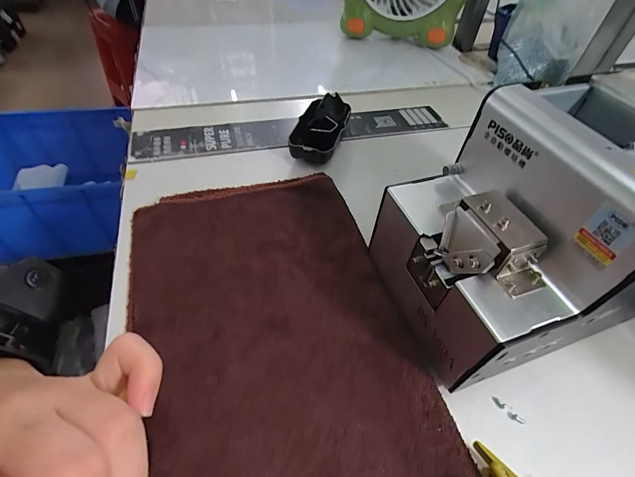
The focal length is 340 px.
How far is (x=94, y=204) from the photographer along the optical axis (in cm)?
75.6

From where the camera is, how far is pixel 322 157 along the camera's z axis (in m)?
0.354

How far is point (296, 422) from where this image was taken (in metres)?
0.207

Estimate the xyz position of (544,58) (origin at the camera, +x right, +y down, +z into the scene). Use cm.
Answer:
(34.7, -27.5, 51.5)

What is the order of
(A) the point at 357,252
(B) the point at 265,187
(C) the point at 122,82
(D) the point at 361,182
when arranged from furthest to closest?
(C) the point at 122,82
(D) the point at 361,182
(B) the point at 265,187
(A) the point at 357,252

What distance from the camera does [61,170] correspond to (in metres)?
0.924

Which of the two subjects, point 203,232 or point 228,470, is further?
point 203,232

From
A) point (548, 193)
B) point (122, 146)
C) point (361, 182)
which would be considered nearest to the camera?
point (548, 193)

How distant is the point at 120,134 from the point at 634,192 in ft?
3.859

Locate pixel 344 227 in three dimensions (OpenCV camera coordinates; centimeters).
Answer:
(2.4, -1.0, 30.9)

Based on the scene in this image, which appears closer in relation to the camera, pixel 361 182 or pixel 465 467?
pixel 465 467

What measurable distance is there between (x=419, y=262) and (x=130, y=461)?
6.98 inches

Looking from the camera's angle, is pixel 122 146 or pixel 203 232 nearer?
pixel 203 232

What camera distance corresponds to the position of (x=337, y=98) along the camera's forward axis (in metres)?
0.398

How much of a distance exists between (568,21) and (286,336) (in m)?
0.584

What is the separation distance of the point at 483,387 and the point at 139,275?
0.870ft

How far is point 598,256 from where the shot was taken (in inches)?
6.61

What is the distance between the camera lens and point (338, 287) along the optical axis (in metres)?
0.272

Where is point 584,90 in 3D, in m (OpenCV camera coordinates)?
(0.183, -0.101, 0.230)

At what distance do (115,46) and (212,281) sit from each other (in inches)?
58.09

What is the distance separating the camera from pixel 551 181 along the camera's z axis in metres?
0.183

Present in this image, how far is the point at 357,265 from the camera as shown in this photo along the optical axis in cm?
28.2

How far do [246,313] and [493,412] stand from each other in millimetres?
182
